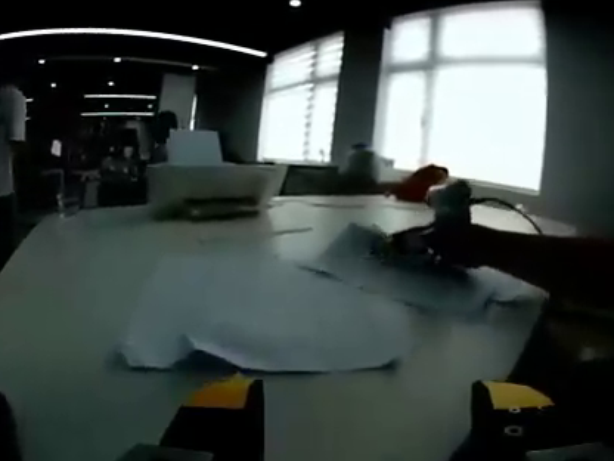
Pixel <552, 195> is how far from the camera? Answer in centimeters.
176.1 centimeters
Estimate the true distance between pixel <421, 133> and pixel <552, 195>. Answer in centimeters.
133.1 centimeters
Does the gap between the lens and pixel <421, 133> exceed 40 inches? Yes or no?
Yes
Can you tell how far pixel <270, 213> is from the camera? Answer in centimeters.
95.7 centimeters
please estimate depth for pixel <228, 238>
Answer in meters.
0.631 meters
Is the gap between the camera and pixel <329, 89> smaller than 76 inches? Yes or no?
No
